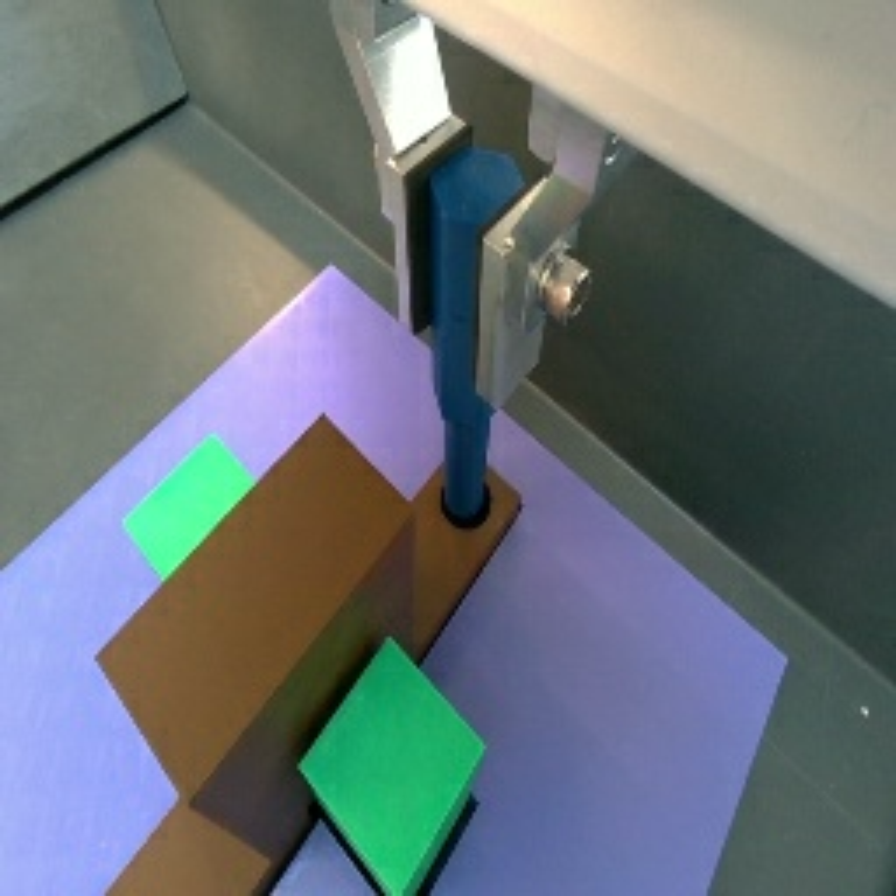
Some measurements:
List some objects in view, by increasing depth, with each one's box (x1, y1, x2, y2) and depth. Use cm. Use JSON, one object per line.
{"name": "brown block", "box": [98, 420, 413, 861], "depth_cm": 10.6}
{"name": "green block", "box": [301, 640, 483, 896], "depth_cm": 12.1}
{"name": "green block", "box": [122, 434, 256, 578], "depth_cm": 14.8}
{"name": "purple board", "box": [0, 270, 784, 896], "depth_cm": 18.2}
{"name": "brown block", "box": [413, 472, 522, 658], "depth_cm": 19.4}

